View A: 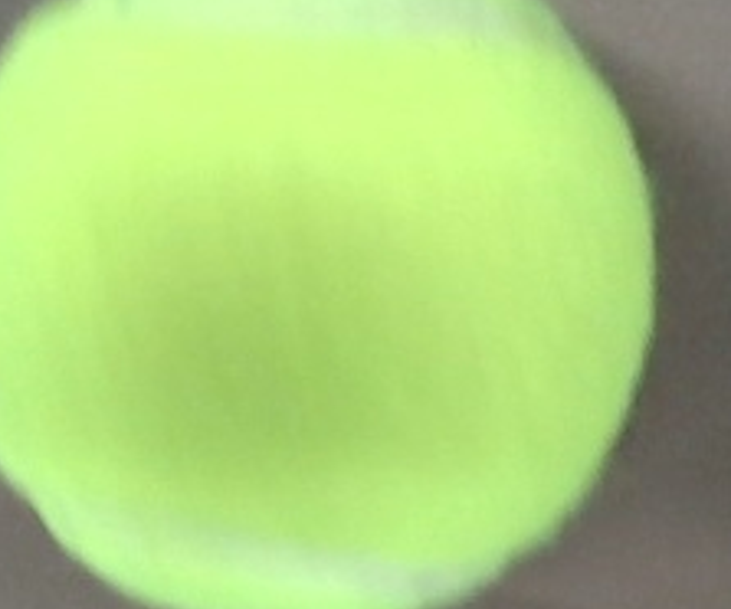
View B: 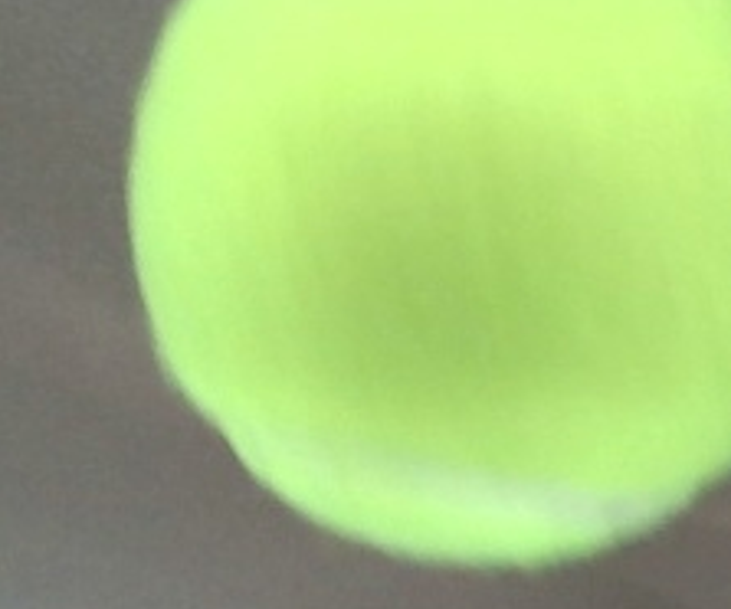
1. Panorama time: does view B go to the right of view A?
no
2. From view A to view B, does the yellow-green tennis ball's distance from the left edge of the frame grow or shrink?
grow
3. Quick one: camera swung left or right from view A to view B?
left
